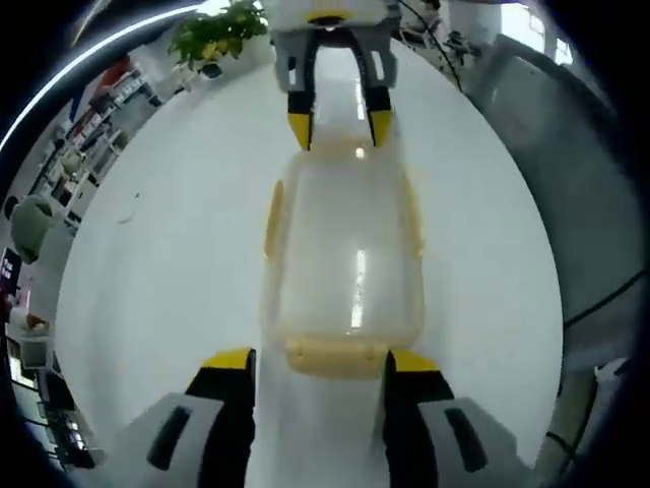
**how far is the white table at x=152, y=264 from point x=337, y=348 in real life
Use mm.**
Just about 228 millimetres.

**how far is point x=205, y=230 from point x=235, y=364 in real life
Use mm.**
Just about 155 millimetres.

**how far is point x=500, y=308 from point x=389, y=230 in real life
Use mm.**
Just about 110 millimetres.

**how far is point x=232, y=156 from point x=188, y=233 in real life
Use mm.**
Just about 117 millimetres.

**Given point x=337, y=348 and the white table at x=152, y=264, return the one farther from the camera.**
The white table at x=152, y=264 is further.

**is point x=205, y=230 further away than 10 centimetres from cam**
Yes.

